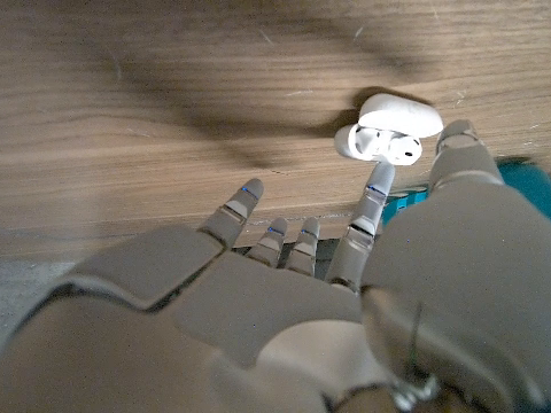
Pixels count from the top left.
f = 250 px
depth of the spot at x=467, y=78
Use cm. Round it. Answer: 13cm
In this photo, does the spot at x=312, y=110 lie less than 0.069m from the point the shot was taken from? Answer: no
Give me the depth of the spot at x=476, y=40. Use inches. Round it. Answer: 4in
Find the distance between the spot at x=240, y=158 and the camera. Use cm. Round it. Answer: 22cm
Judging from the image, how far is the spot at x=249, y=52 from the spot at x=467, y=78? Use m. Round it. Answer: 0.12m
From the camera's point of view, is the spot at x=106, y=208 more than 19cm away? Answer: yes
